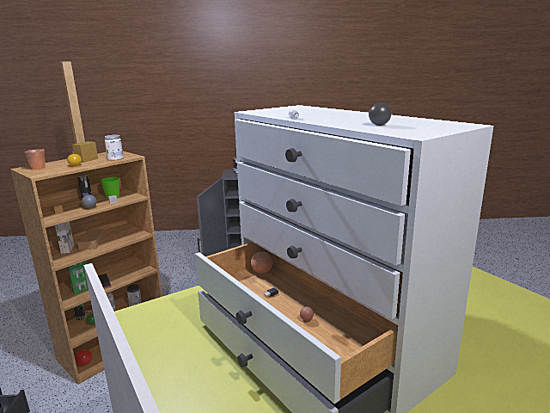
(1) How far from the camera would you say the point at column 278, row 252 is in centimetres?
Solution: 95.2
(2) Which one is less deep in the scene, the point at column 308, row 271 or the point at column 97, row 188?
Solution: point at column 308, row 271
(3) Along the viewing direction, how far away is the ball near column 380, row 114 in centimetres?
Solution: 72.1
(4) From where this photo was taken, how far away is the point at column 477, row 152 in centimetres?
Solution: 70.1
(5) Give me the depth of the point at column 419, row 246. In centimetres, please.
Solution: 66.7
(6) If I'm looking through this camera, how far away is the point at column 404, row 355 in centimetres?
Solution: 72.9
